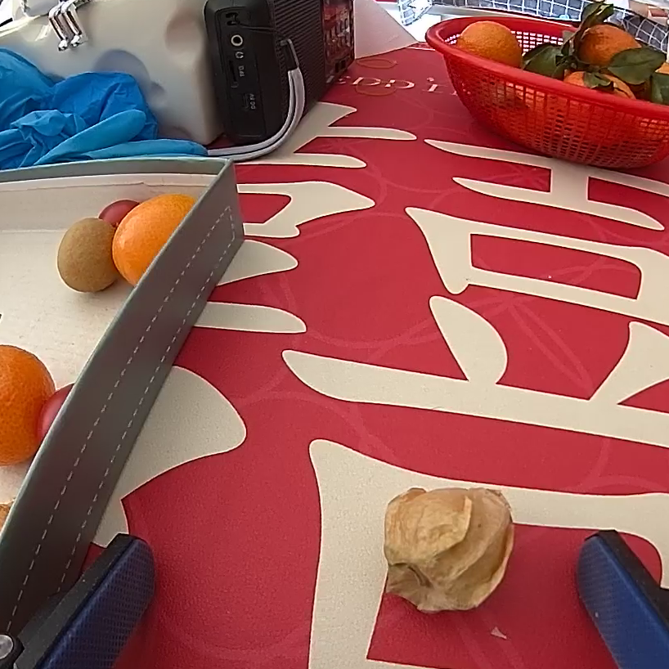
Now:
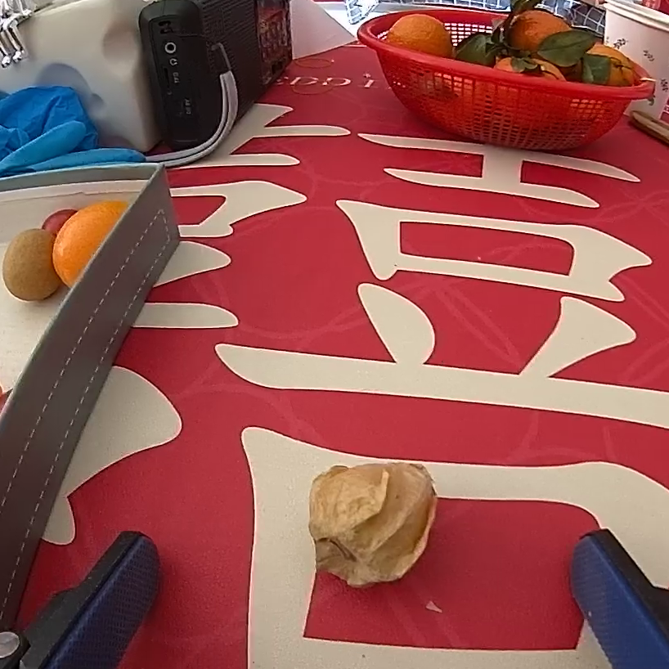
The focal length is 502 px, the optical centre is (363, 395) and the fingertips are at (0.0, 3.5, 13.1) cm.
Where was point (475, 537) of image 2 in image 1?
[544, 565]
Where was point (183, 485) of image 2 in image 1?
[246, 495]
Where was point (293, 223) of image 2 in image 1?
[361, 228]
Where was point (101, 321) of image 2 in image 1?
[165, 320]
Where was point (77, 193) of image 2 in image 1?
[137, 183]
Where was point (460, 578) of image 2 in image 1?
[528, 606]
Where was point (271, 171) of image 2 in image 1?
[337, 172]
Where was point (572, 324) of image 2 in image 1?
[639, 350]
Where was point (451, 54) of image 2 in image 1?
[521, 64]
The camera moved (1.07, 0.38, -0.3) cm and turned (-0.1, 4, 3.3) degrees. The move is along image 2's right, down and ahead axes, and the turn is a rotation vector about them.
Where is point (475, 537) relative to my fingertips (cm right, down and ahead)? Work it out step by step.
Same point in image 1: (544, 565)
Lens distortion: too large to triangulate
Estimated depth ≈ 11.8 cm
Right of the camera ≈ 2.8 cm
Down from the camera ≈ 3.5 cm
Offset = (right, down, depth) − fingertips = (2.8, 3.5, 11.8) − (0.0, 3.5, 13.1) = (2.8, 0.0, -1.3) cm
Between the fingers? maybe
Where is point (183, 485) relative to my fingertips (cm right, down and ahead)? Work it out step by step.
Same point in image 1: (246, 495)
Lens distortion: too large to triangulate
Estimated depth ≈ 12.7 cm
Right of the camera ≈ -4.8 cm
Down from the camera ≈ 2.4 cm
Offset = (right, down, depth) − fingertips = (-4.8, 2.4, 12.7) − (0.0, 3.5, 13.1) = (-4.8, -1.1, -0.4) cm
Between the fingers? maybe
